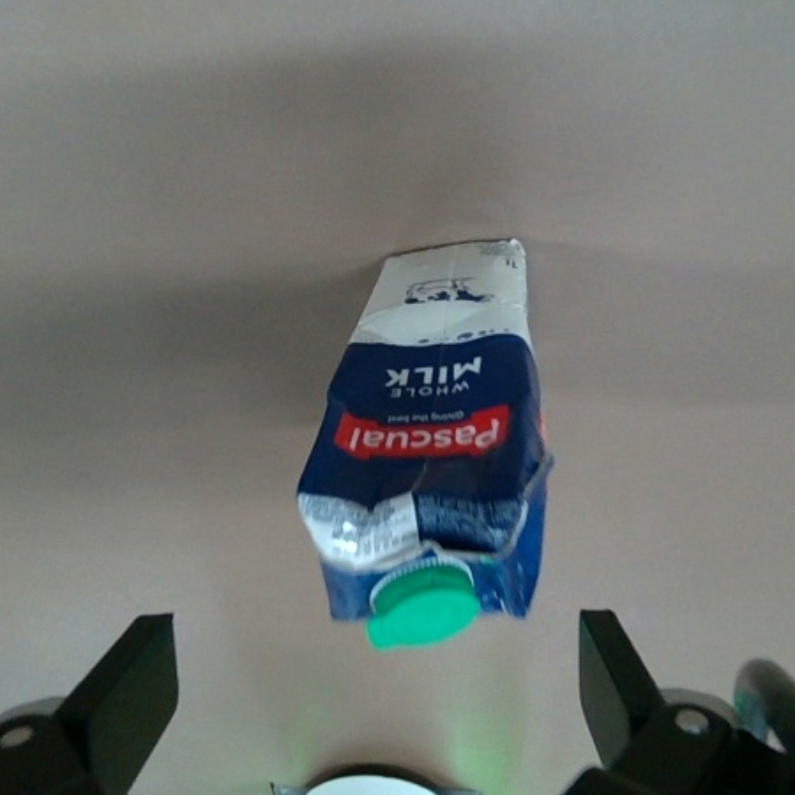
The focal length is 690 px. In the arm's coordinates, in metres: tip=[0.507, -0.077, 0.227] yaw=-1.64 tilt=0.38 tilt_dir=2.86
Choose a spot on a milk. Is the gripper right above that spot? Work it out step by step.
Milk: pixel (428, 458)
Going straight down, the gripper lands at: (392, 531)
Error right in the picture ≈ 0.008 m
Error up in the picture ≈ 0.010 m
Picture right, in the arm's axes = (cos(yaw), sin(yaw)) = (cos(-1.64), sin(-1.64)) = (-0.069, -0.998)
Picture up, in the arm's axes = (-sin(yaw), cos(yaw)) = (0.998, -0.069)
Move = error right * picture right + error up * picture up = 0.008 * (-0.069, -0.998) + 0.010 * (0.998, -0.069) = (0.009, -0.009) m
New position = tip + move = (0.507, -0.077) + (0.009, -0.009) = (0.516, -0.086) m
Distance to move = sqrt(0.009^2 + (-0.009)^2) = 0.013 m
Lined up (within 0.02 m)? 0.013 < 0.02, so yes
